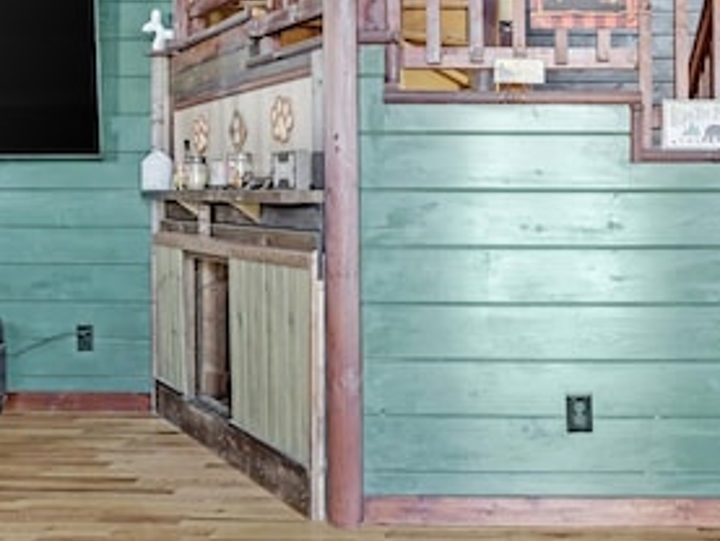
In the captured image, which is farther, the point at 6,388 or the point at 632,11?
the point at 6,388

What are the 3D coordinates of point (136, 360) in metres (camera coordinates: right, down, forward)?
(-1.00, 0.40, 4.58)

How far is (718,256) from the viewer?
2679mm

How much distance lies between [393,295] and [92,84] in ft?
6.95

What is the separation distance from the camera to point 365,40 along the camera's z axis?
2797mm

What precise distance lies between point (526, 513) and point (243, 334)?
1.22 meters

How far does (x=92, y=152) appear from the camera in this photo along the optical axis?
14.3 feet

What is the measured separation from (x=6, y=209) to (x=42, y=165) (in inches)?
10.6

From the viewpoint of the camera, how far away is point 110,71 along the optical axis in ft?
14.8

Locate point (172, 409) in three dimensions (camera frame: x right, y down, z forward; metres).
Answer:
(-0.78, 0.59, 4.28)

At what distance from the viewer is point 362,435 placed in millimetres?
2911

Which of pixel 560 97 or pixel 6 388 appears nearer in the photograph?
pixel 560 97

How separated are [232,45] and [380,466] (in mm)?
1731

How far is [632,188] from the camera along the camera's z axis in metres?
2.71

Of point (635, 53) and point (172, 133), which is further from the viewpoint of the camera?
point (172, 133)

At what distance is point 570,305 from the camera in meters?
2.77

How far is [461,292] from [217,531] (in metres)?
1.02

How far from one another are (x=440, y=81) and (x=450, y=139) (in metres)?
2.99

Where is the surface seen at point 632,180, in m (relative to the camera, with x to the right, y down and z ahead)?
(0.83, -0.27, 2.70)

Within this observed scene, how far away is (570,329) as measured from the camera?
2774mm

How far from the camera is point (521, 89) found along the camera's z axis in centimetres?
278
